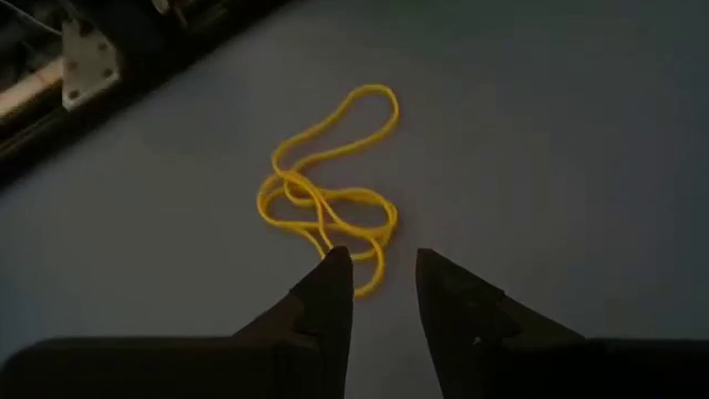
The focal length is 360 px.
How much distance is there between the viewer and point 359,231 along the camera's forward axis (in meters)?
0.155

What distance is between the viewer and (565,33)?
18.3 cm

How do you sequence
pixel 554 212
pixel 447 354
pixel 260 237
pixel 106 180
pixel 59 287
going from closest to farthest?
pixel 447 354 < pixel 554 212 < pixel 260 237 < pixel 59 287 < pixel 106 180

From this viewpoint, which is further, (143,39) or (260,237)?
(143,39)

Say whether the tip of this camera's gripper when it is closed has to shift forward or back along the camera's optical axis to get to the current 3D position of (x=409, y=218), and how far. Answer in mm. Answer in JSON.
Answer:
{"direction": "forward", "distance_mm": 47}

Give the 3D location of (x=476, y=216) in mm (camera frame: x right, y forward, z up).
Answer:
(49, 147, -5)

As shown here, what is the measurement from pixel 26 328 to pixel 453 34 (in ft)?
0.955

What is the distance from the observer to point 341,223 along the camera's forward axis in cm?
15.9

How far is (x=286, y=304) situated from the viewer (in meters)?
0.069

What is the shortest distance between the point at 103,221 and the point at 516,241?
0.235m

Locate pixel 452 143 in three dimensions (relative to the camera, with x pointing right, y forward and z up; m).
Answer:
(0.045, 0.170, 0.028)

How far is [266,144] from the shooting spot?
0.690ft

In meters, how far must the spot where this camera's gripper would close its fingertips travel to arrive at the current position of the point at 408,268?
0.038

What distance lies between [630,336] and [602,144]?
7.6cm

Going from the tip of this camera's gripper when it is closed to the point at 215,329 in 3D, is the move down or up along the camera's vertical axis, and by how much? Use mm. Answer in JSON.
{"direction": "down", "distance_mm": 37}

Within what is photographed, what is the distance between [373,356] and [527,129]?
0.118 m

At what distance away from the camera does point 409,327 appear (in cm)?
13.3

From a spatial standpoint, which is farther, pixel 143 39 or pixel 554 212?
pixel 143 39

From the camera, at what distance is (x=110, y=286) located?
19.1cm

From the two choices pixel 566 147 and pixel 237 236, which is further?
pixel 237 236

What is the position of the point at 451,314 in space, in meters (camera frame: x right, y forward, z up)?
(0.021, 0.078, -0.024)

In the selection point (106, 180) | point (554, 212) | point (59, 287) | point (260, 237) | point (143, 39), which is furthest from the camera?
point (143, 39)

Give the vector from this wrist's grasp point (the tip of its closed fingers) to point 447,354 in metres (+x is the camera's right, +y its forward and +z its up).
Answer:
(0.010, -0.028, -0.015)

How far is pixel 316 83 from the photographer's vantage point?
0.738 ft

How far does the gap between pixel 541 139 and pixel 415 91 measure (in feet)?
0.230

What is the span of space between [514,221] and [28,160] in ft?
1.159

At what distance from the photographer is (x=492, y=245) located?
0.139 meters
